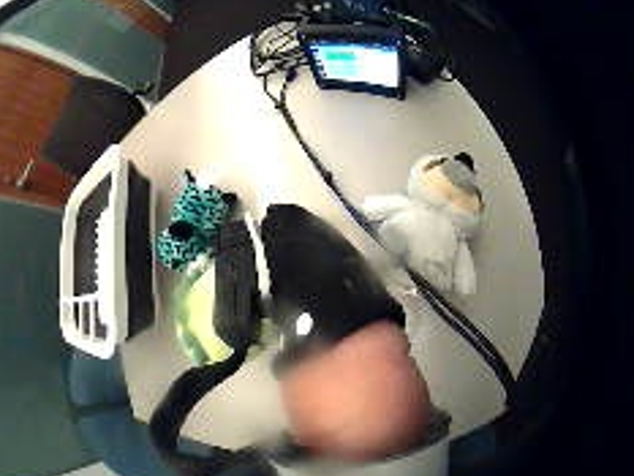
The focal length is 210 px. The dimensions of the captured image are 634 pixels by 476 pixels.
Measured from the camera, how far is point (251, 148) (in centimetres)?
30.0

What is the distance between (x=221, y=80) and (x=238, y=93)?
7.8 cm

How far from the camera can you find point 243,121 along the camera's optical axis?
0.31m

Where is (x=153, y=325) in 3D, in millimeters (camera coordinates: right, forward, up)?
(-278, 276, -159)

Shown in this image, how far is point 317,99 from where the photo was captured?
0.29m

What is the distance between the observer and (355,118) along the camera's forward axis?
0.28 meters

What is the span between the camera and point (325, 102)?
0.29 metres

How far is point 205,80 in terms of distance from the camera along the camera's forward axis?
35.9 cm

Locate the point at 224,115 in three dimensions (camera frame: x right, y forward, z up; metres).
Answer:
(-0.144, 0.324, 0.225)

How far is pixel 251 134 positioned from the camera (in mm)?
304

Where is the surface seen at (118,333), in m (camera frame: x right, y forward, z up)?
(-0.261, 0.182, -0.135)

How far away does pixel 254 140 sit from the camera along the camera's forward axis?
11.87 inches

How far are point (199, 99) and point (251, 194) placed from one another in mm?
276

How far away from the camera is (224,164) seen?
30.3 cm
